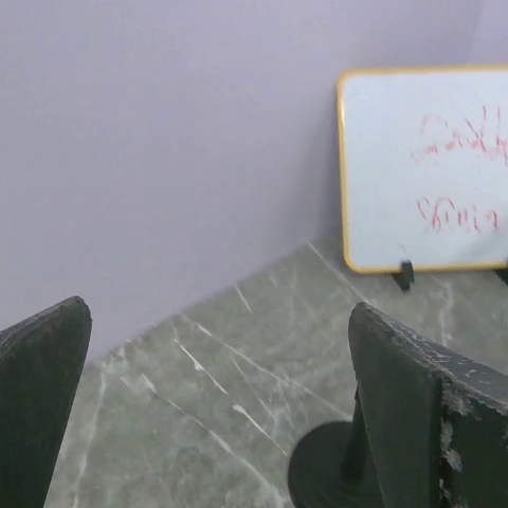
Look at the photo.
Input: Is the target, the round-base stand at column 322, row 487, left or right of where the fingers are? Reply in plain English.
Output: The round-base stand? right.
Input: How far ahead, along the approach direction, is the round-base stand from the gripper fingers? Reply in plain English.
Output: That'd be 1.6 cm.
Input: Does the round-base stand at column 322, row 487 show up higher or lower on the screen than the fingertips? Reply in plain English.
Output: In the image, the round-base stand at column 322, row 487 appears lower than the fingertips.
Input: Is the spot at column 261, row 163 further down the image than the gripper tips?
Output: No.
